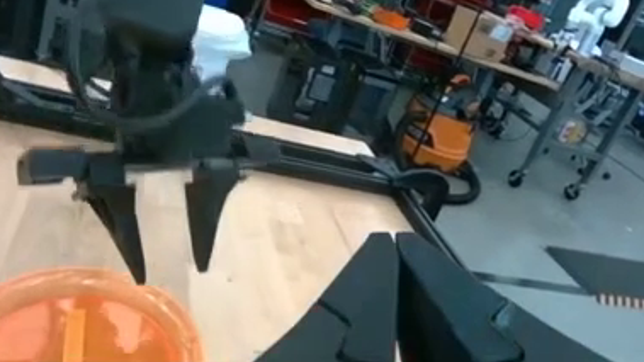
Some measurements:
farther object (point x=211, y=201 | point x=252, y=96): point x=252, y=96
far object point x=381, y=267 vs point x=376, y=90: point x=376, y=90
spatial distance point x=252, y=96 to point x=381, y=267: 3.28 metres
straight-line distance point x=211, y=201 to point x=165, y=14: 0.14 metres
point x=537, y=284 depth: 2.65 metres
